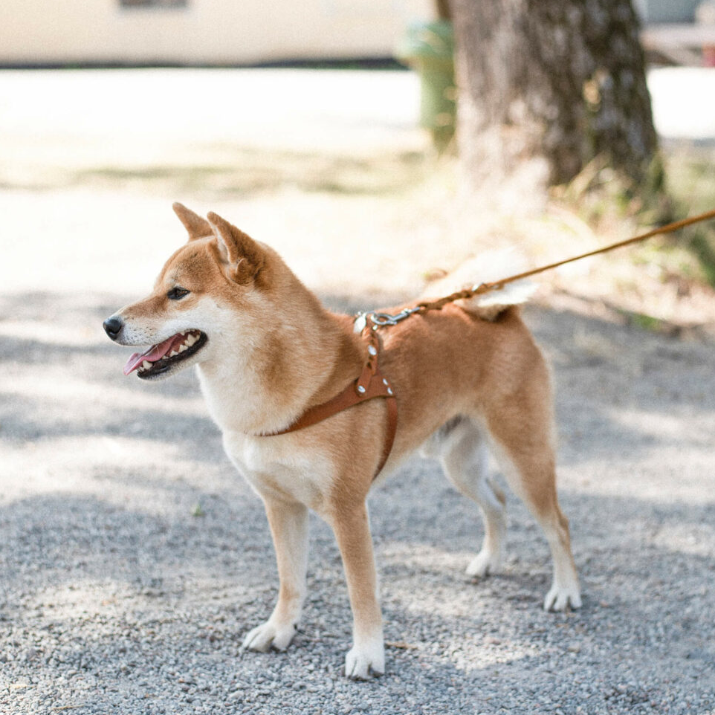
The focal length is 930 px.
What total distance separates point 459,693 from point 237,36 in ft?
78.8

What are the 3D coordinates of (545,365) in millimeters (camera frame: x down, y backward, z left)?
(30, -3616, -734)

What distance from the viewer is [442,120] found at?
424 inches

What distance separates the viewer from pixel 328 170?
11611 mm

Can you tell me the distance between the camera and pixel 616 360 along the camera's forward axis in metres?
6.32

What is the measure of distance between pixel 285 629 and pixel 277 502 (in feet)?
1.52

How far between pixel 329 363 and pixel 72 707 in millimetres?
1345

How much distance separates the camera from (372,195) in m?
9.93

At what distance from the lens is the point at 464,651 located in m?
3.34

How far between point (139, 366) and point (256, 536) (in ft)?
4.62

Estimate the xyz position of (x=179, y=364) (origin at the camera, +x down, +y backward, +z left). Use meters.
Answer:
(0.02, -2.90, 0.56)

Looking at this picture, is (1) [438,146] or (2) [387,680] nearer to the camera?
(2) [387,680]

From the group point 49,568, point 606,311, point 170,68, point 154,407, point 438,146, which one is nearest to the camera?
point 49,568

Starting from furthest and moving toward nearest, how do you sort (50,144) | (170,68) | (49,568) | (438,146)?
(170,68) → (50,144) → (438,146) → (49,568)

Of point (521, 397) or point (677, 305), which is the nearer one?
point (521, 397)

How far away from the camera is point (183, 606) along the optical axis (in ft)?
11.4

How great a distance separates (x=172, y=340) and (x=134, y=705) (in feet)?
3.78

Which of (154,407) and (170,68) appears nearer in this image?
(154,407)

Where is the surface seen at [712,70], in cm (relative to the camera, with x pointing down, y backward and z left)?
(-696, -2250, -859)

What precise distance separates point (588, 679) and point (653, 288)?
4635mm

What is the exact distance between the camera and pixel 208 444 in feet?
16.5

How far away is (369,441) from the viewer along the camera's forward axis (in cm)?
313

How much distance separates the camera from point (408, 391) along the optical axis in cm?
328
